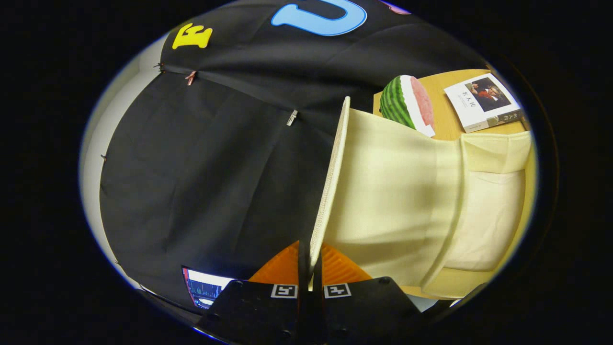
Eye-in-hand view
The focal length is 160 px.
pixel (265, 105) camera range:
80 cm
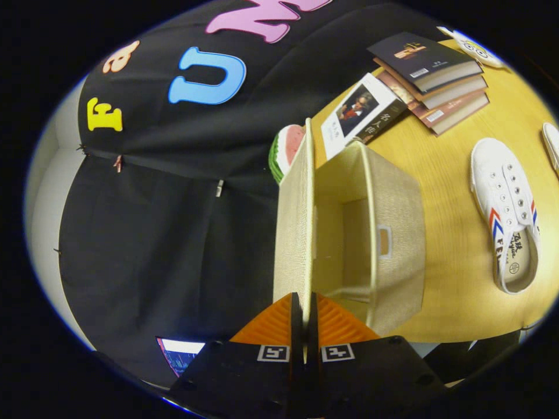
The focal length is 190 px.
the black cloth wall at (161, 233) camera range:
94 cm
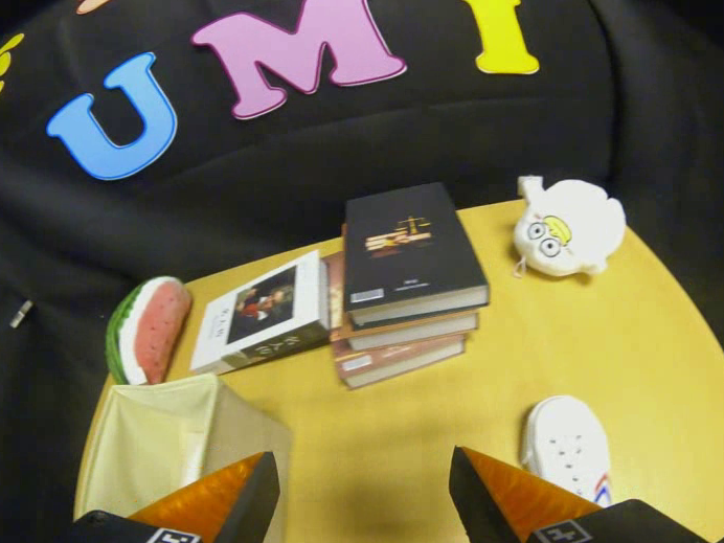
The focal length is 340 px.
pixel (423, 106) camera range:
67 cm
